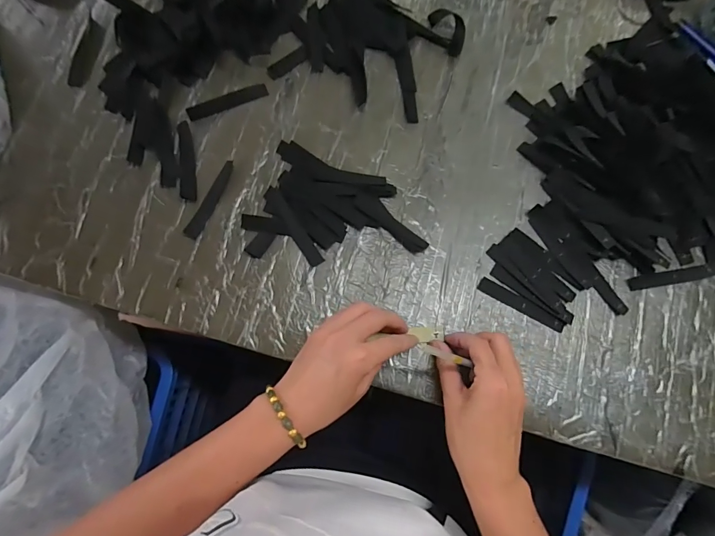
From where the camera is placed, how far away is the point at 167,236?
400mm

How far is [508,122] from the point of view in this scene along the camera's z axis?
17.38 inches

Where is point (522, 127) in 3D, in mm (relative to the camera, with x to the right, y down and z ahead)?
(188, -160, 440)

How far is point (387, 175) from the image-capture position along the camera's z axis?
0.424m

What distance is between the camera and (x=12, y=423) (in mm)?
346

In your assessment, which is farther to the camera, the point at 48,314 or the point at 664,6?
the point at 664,6

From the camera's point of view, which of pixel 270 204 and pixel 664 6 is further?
pixel 664 6

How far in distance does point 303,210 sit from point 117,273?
0.647ft

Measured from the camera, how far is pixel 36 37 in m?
0.447

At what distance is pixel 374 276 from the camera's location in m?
0.399

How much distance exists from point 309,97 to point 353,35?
9.5 cm

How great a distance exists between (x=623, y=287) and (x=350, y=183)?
304 mm

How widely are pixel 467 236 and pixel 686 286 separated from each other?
0.751 ft

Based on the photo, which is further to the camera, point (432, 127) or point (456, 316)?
point (432, 127)

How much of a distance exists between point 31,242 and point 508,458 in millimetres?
491

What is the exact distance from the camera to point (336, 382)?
0.311 meters

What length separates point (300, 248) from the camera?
0.401 metres

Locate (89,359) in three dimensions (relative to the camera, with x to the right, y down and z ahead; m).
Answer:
(-0.285, 0.097, 0.412)

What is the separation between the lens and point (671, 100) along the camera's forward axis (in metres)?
0.419

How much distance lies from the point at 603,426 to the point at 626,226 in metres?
0.199

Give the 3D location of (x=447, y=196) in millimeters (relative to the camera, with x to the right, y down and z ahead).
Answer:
(98, -78, 420)
